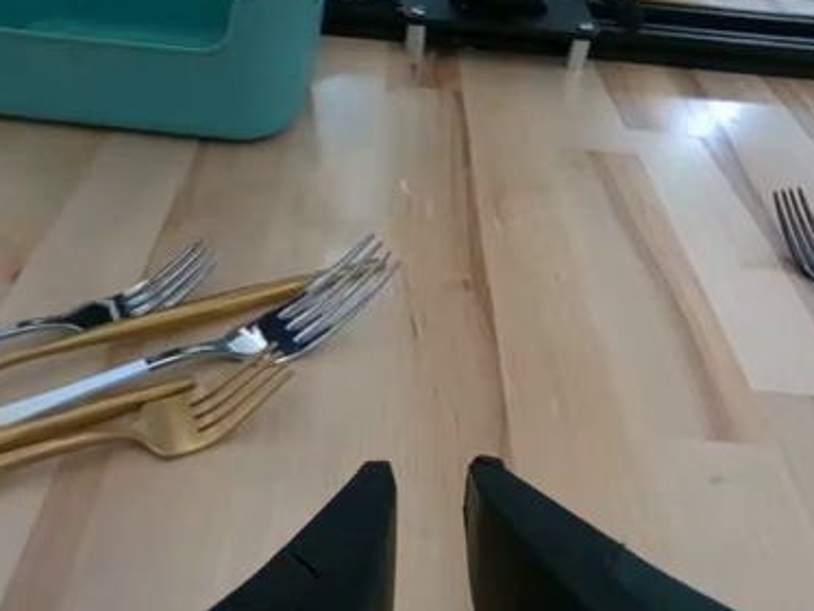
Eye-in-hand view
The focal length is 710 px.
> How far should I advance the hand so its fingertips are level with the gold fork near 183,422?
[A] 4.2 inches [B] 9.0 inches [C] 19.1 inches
[A]
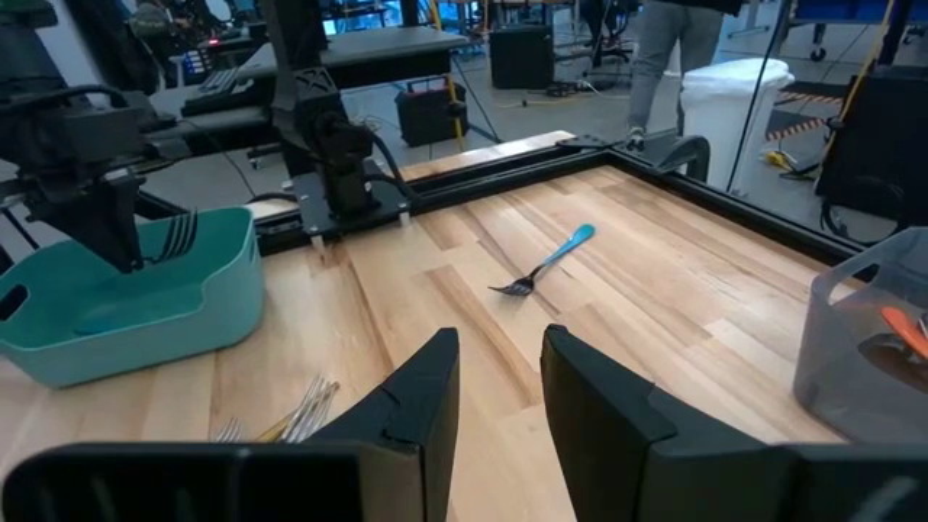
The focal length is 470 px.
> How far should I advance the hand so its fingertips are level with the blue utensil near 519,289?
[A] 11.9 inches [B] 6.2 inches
[A]
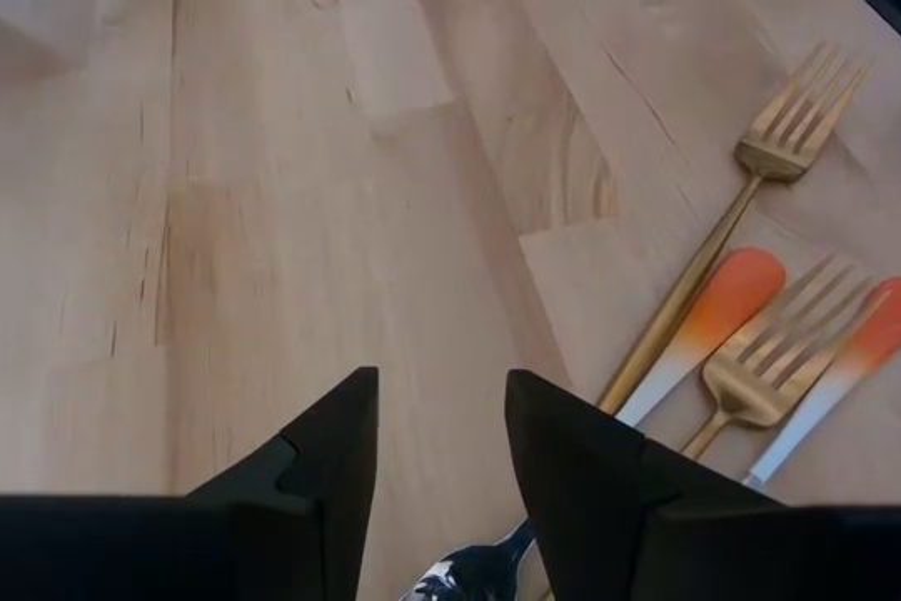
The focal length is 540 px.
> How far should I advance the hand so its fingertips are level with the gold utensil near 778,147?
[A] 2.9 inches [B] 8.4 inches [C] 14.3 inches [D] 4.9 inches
[D]
